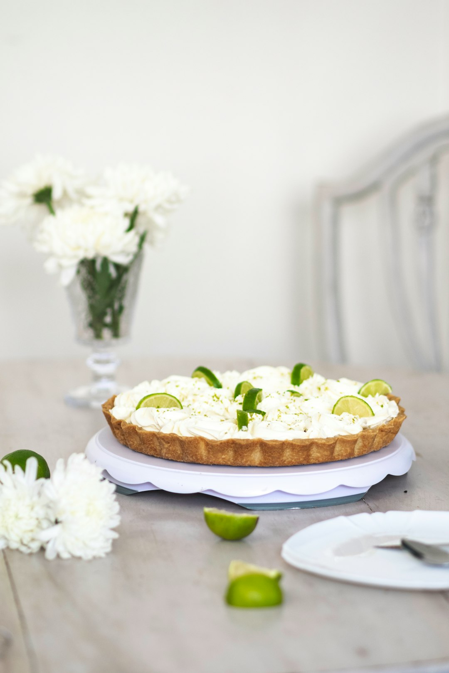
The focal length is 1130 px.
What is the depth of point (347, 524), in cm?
92.1
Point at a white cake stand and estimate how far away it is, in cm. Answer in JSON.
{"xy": [250, 478], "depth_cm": 97.5}
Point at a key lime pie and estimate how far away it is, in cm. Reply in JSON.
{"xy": [256, 417], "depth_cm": 102.0}
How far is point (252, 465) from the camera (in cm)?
99.7
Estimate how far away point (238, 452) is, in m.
0.988
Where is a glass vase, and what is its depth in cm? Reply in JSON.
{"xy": [102, 322], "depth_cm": 145.3}
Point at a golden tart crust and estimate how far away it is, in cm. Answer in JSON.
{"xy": [253, 446], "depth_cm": 98.3}
